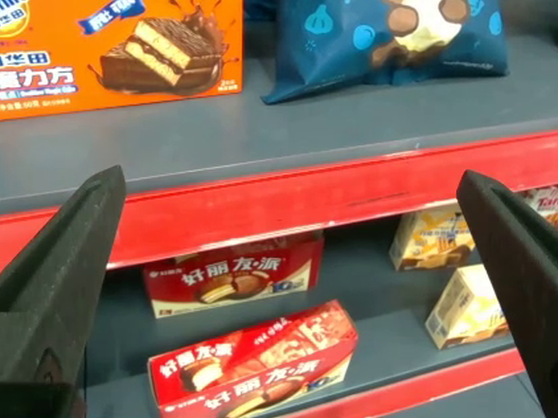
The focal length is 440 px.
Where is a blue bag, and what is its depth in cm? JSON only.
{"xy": [390, 19], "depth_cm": 28.4}
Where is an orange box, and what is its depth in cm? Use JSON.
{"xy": [94, 32], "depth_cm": 26.4}
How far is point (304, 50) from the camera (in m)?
0.296
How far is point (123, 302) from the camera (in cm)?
66.7
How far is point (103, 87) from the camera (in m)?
0.288
